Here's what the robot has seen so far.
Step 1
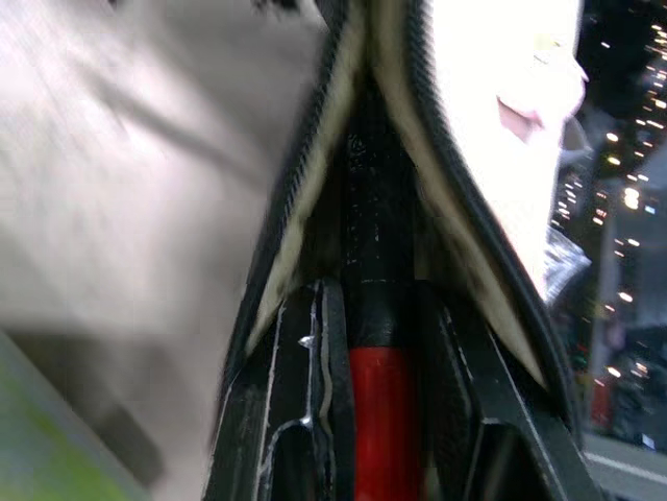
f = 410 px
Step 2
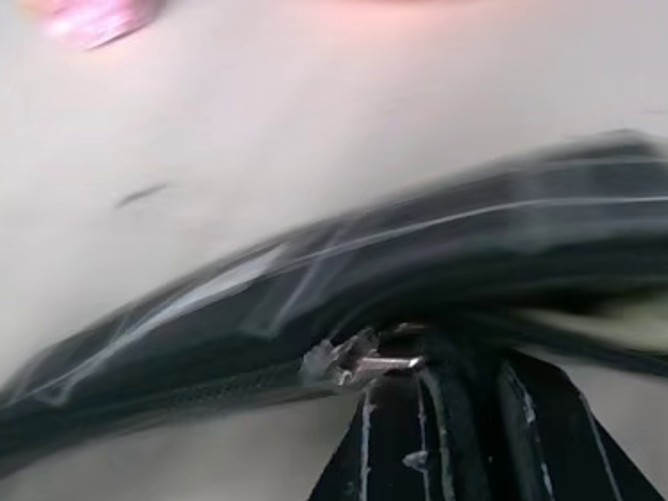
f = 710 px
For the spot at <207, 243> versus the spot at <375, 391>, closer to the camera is the spot at <375, 391>.
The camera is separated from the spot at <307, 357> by 0.10 metres.
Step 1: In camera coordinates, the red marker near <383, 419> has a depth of 0.08 metres.
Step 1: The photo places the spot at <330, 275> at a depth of 0.10 metres.
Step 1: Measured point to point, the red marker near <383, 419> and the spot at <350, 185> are 0.05 metres apart.
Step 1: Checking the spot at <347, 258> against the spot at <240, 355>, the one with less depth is the spot at <240, 355>.
